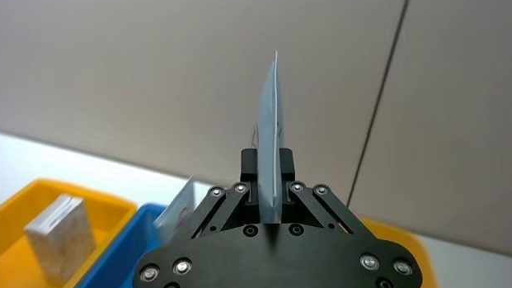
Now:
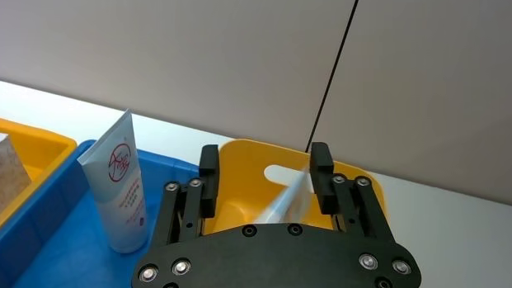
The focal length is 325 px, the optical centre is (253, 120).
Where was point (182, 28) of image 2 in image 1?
[230, 101]
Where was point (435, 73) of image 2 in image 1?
[468, 134]
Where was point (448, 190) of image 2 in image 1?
[498, 251]
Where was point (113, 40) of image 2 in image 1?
[168, 112]
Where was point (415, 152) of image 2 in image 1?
[457, 211]
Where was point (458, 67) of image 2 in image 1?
[490, 128]
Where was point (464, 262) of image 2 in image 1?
out of view
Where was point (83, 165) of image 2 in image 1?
[157, 227]
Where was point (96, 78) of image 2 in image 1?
[150, 146]
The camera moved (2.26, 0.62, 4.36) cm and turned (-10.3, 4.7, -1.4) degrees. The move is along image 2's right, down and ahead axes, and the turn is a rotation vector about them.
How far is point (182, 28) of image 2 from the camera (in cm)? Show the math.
Match in image 1: (230, 101)
Lens distortion: small
Without the rotation = (230, 101) rotated by (10.3, -4.7, 1.4) degrees = (203, 40)
Parallax in x = 203 − 182 = 21 px
Pixels from centre = 203 − 253 = -50 px
Depth = (focal length × move right − pixels from centre × move ahead) / parallax = (325 × 2.26 − (-50) × 4.36) / 21 = (734.5 − (-218)) / 21 = 952.5 / 21 = 45.4 cm
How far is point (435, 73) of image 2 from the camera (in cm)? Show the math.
Match in image 1: (468, 134)
Lens distortion: small
Without the rotation = (468, 134) rotated by (10.3, -4.7, 1.4) degrees = (433, 81)
Parallax in y = 81 − 73 = 8 px, too small to triangulate
Depth by eye ≈ 42.9 cm
